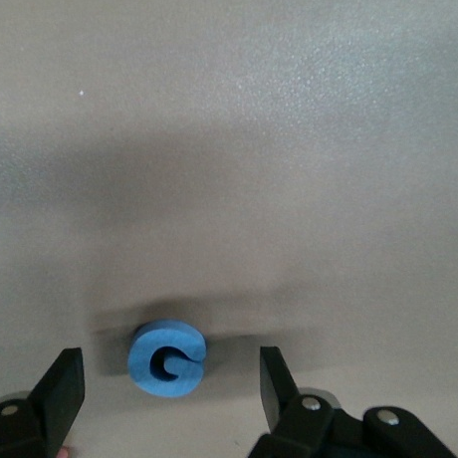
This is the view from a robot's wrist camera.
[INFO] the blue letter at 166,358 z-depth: 15.3 centimeters
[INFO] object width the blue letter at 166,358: 3.0 centimeters
